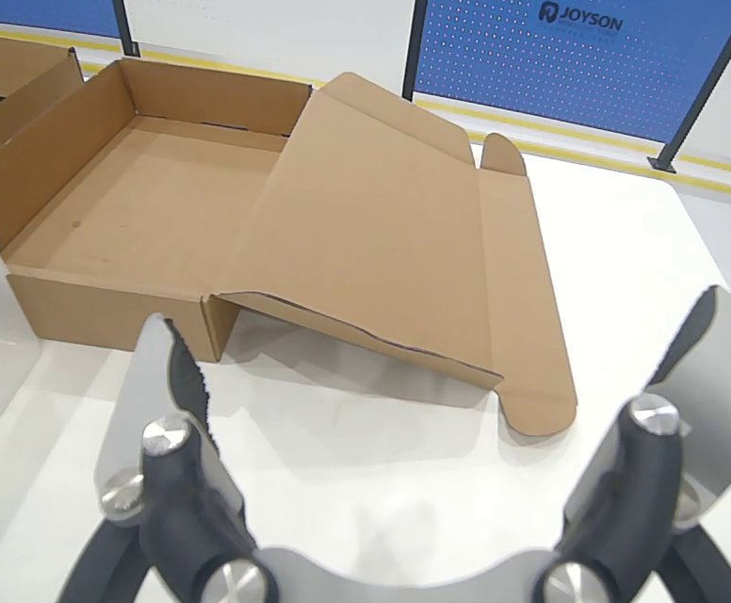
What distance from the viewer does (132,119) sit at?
531mm

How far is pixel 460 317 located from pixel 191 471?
0.286 metres

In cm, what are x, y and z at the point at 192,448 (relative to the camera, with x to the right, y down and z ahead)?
(-3.1, 2.7, 8.5)

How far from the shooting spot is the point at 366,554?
9.97 inches

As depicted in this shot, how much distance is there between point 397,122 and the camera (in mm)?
509

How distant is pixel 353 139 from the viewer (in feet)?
1.478

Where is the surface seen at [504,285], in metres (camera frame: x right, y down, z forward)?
(0.126, -0.015, 0.398)

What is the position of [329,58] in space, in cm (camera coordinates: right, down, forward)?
(-18.3, -124.0, 229.6)

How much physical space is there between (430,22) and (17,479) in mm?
2353

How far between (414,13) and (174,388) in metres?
2.408

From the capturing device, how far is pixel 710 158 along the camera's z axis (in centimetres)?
219.9

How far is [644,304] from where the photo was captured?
0.401 metres

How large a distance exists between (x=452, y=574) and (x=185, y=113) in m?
0.529

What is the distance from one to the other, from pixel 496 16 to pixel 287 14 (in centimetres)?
100.6

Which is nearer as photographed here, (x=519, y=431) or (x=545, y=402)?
(x=519, y=431)

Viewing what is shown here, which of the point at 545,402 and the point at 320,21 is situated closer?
the point at 545,402

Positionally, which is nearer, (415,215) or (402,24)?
(415,215)

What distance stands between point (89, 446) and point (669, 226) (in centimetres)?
58.7

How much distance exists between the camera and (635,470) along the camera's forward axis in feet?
0.229

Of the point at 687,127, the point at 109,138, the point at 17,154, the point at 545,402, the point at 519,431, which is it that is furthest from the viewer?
the point at 687,127

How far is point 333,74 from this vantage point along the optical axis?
234.6cm

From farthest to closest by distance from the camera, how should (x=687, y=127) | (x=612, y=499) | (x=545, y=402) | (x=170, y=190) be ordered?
1. (x=687, y=127)
2. (x=170, y=190)
3. (x=545, y=402)
4. (x=612, y=499)

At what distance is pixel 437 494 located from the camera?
0.277 meters
